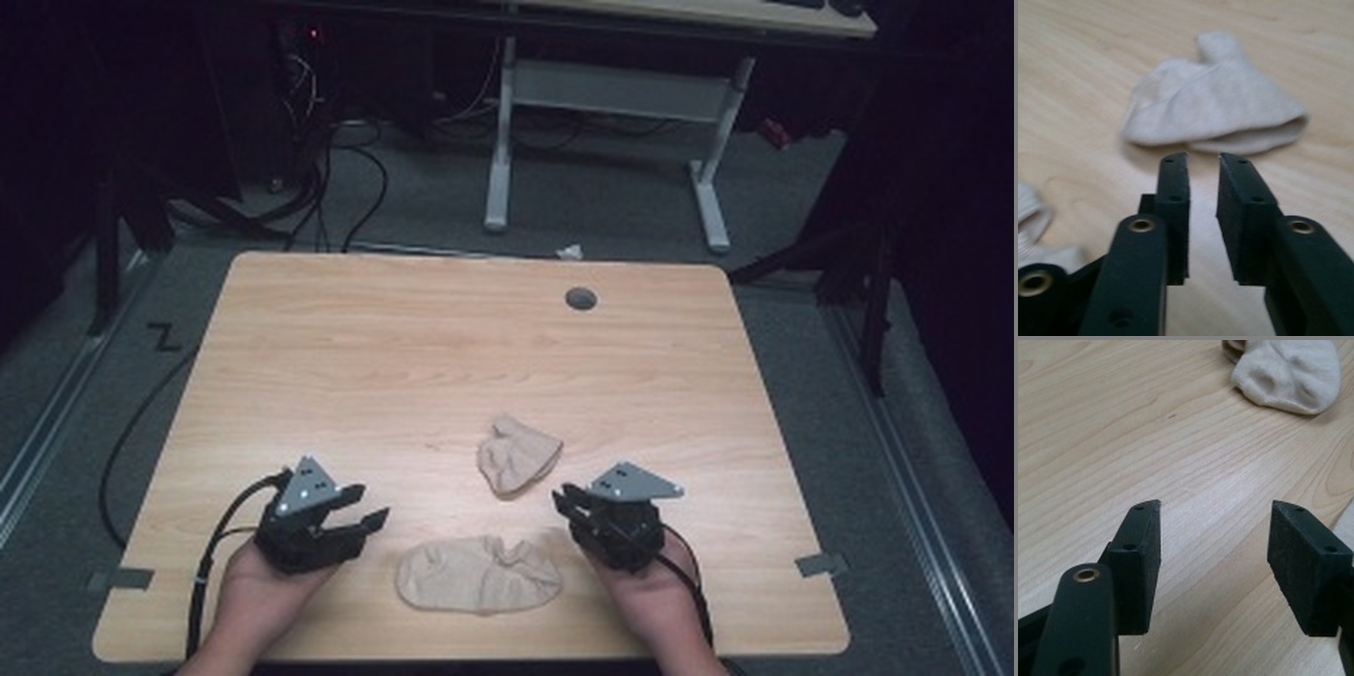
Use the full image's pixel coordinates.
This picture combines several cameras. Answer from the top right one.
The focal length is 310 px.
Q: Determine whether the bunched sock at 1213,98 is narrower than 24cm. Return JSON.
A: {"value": true}
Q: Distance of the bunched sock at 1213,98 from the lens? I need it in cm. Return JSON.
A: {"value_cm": 16.7}
